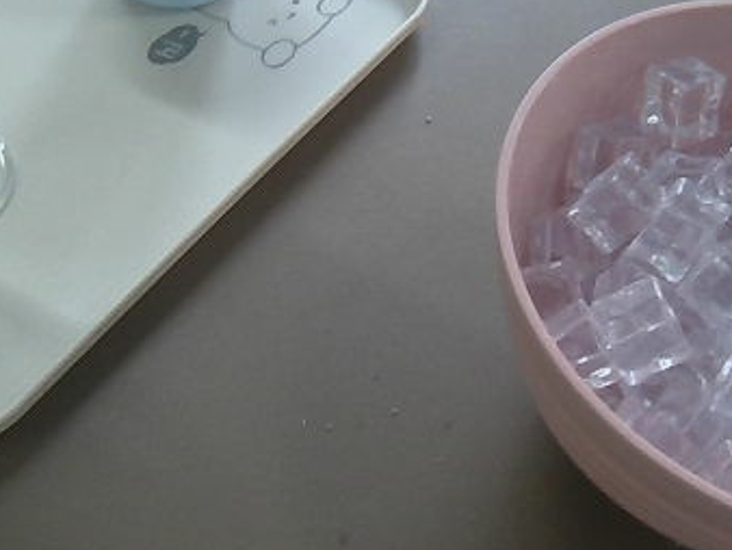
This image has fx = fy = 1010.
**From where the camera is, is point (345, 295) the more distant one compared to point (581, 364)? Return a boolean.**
true

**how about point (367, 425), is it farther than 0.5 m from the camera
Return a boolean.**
false

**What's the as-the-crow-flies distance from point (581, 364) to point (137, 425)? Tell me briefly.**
The real-world distance between point (581, 364) and point (137, 425) is approximately 0.150 m.

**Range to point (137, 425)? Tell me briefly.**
The camera is separated from point (137, 425) by 0.343 m.

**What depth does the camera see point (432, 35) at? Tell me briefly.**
Along the camera's viewing axis, point (432, 35) is 0.440 m out.

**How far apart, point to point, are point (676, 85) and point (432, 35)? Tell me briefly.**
Measured point to point, point (676, 85) and point (432, 35) are 0.129 m apart.

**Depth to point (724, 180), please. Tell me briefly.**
Point (724, 180) appears at a camera distance of 0.347 m.

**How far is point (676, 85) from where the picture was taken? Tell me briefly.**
In this image, the depth of point (676, 85) is roughly 0.343 m.

